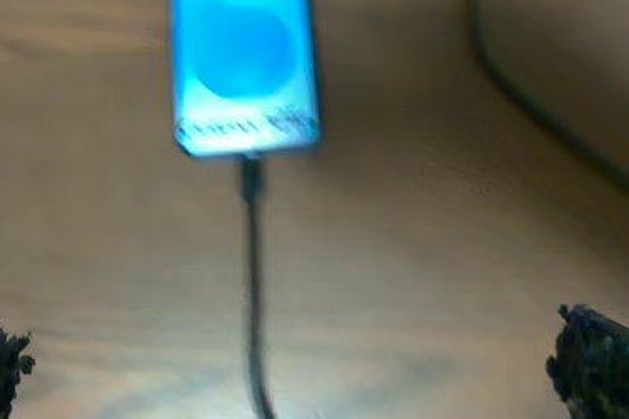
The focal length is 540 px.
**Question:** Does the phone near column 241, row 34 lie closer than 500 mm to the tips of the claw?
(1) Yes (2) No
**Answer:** 1

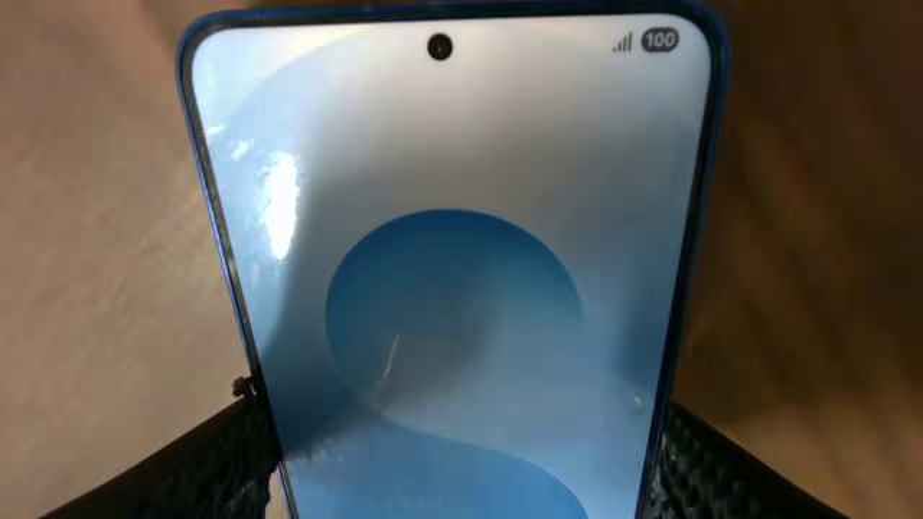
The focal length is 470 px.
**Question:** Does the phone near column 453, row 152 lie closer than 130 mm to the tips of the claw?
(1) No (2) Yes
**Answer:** 2

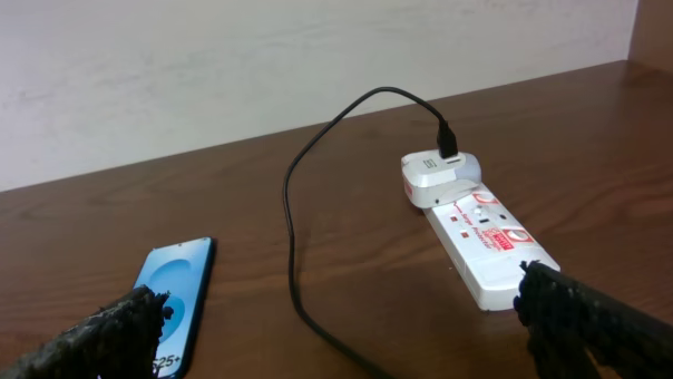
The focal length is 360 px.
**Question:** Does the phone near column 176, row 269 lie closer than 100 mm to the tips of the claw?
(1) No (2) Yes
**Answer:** 1

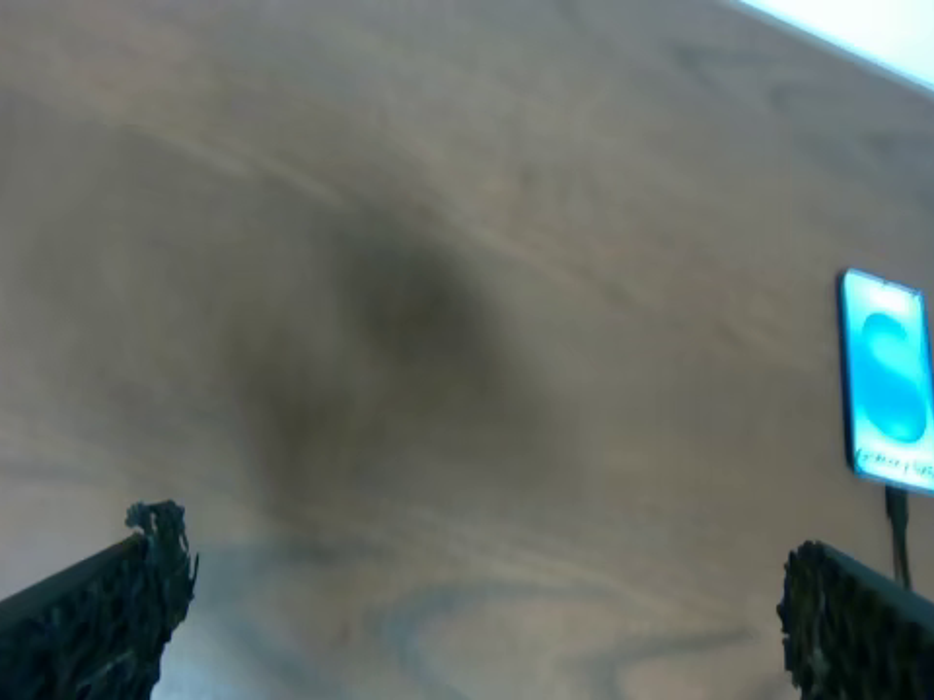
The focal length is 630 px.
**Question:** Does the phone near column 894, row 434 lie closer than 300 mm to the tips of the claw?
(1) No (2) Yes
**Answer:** 1

